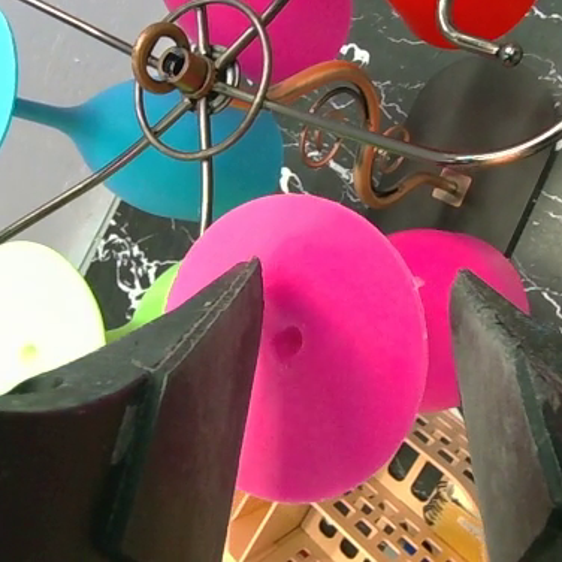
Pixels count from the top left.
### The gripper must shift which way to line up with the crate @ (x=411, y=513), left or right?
right

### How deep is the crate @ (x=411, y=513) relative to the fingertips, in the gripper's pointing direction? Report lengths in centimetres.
2.8

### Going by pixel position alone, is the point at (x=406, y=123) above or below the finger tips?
above

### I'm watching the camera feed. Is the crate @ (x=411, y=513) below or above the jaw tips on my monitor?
below

